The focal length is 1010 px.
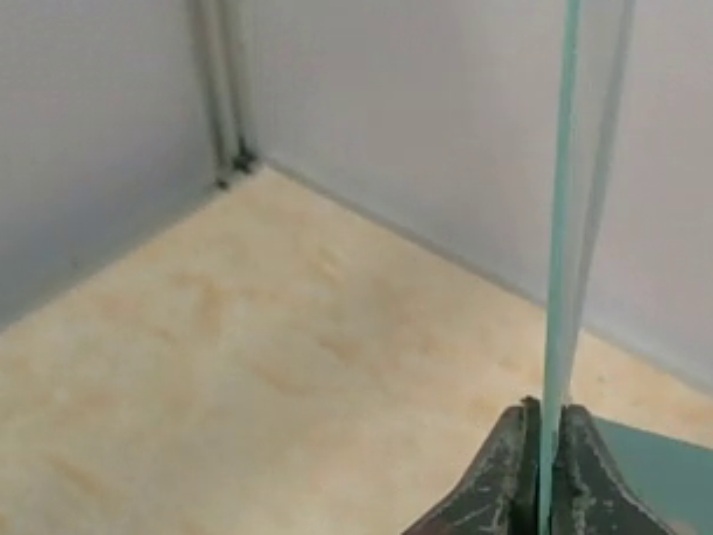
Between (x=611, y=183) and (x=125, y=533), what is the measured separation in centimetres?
40.1

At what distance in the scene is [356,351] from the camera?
2.579 ft

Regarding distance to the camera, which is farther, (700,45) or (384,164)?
(384,164)

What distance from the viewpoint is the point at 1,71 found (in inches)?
32.04

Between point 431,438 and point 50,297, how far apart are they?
34.1cm

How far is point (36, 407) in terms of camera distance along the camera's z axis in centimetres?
76.0

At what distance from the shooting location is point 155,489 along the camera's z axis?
0.70m

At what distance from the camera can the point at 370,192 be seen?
91.4 cm

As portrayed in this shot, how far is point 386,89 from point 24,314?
331 mm

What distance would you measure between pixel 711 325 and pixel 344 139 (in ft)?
1.18

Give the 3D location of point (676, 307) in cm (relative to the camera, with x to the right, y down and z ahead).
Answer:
(24.1, 3.0, 73.5)

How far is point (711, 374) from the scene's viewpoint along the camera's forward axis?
0.74 meters

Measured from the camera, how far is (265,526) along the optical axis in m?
0.67

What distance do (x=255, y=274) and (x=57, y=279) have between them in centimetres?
17.6

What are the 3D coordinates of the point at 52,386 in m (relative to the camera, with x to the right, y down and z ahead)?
(-0.209, 0.085, 0.775)

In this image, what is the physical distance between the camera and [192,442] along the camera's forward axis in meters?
0.73

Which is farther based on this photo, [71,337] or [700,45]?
[71,337]

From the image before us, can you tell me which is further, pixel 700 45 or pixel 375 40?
pixel 375 40

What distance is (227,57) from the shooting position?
946 millimetres

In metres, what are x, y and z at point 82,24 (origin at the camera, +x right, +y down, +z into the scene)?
(-0.206, -0.189, 0.850)

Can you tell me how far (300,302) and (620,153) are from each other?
0.28m
